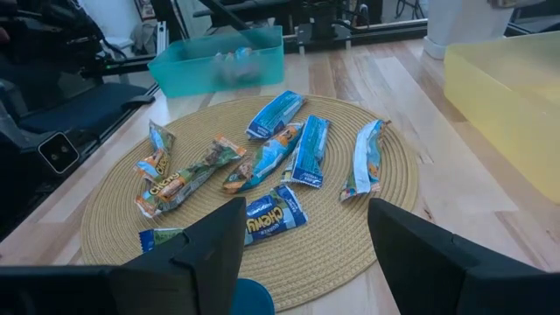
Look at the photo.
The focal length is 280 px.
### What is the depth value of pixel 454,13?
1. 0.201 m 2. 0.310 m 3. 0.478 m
3

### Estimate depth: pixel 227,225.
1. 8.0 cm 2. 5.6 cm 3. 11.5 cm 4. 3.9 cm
1

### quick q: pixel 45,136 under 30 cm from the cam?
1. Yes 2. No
2

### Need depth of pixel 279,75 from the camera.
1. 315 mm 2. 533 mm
2

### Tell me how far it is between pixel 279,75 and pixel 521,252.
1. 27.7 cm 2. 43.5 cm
2

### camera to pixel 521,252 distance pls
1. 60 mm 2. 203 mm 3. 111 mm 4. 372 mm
2

